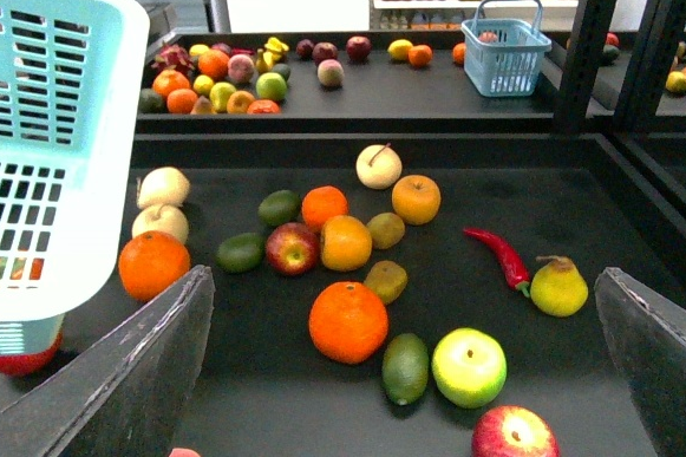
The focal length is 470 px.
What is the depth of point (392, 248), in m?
0.787
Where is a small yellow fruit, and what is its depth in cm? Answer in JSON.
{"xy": [399, 49], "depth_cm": 166.6}
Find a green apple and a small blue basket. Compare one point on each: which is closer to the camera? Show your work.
Green apple: pixel (469, 366), depth ≈ 53.3 cm
Small blue basket: pixel (504, 53), depth ≈ 131.6 cm
Depths: 53.3 < 131.6
Answer: green apple
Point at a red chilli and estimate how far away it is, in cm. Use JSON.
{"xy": [498, 254], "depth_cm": 75.5}
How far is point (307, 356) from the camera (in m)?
0.606
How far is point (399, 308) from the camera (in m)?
0.670
